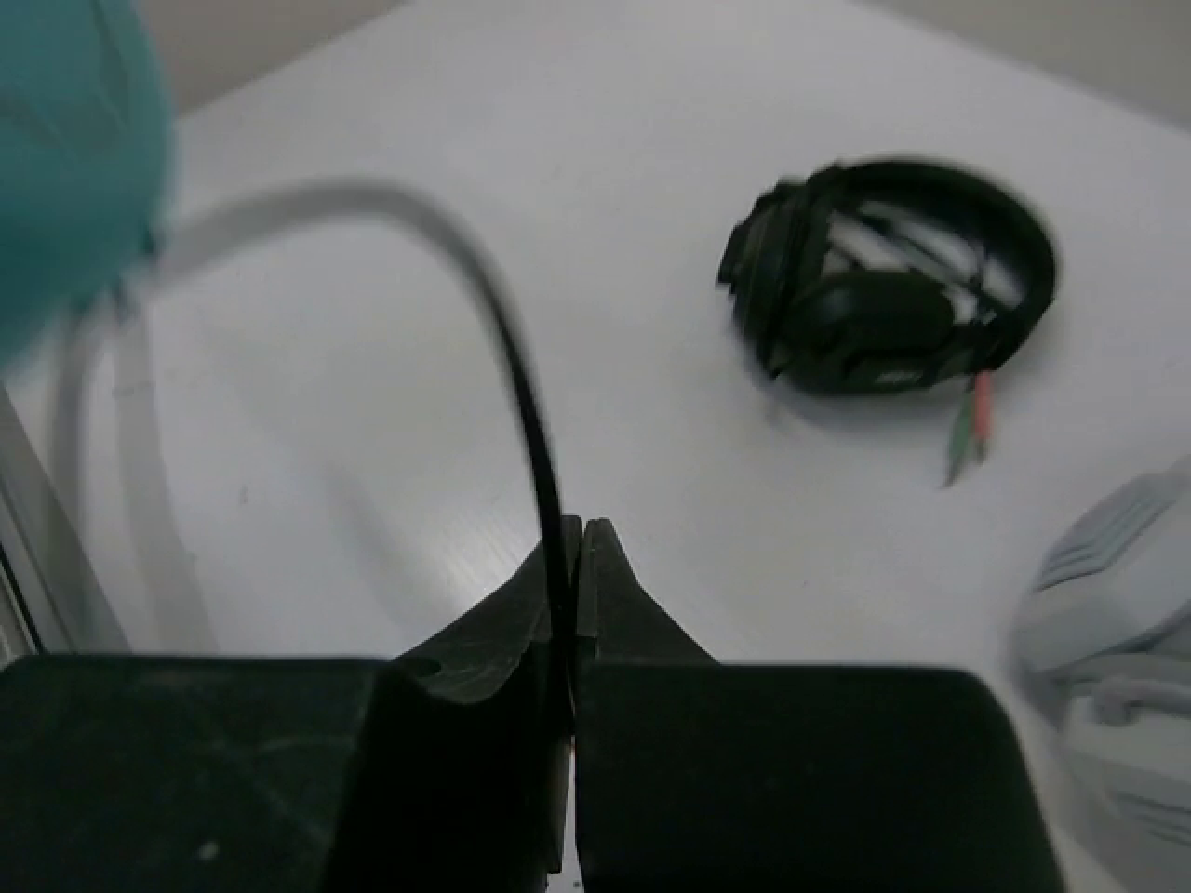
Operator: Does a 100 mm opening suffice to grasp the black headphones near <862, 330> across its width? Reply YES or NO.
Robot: NO
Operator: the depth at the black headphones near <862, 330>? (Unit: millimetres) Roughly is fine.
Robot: 346
